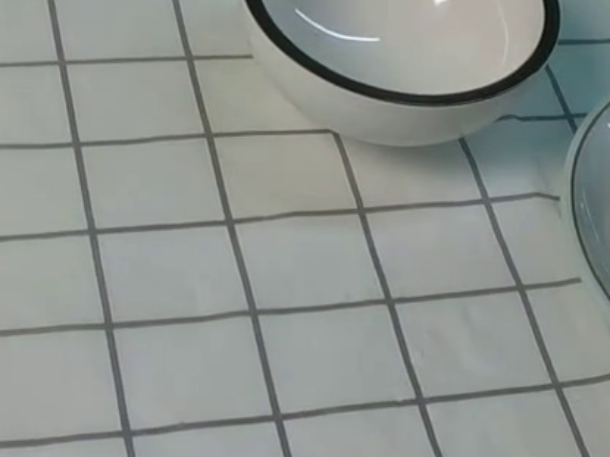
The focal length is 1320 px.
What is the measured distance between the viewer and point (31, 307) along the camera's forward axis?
16.65 inches

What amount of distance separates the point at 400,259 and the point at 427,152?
0.054 metres

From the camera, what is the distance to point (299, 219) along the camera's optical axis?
46.5cm

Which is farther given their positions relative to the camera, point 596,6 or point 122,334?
point 596,6

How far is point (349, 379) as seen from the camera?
42.5cm

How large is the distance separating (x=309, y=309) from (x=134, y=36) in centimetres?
13.8

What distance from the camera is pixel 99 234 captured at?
0.447 metres

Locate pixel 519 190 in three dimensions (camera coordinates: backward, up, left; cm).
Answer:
(-49.0, 1.4, -7.9)

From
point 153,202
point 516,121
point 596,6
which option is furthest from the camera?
point 596,6

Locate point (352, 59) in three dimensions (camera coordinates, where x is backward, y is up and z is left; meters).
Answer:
(-0.490, 0.061, -0.017)

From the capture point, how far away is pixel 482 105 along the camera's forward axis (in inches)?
17.45

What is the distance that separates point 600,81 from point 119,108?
0.632 ft

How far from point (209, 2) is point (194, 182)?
94 mm

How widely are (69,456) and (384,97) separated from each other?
0.500ft

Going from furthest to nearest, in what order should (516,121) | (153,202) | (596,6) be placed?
(596,6), (516,121), (153,202)

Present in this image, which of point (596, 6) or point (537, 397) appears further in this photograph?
point (596, 6)

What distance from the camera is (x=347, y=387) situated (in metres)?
0.424

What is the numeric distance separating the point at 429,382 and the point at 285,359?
48 millimetres

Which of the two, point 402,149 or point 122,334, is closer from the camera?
point 122,334

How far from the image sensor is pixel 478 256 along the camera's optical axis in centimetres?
46.8

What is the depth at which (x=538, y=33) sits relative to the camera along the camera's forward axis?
471mm

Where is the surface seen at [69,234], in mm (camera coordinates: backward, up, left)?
(-445, -2, 79)

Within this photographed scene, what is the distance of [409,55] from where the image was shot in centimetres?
49.7
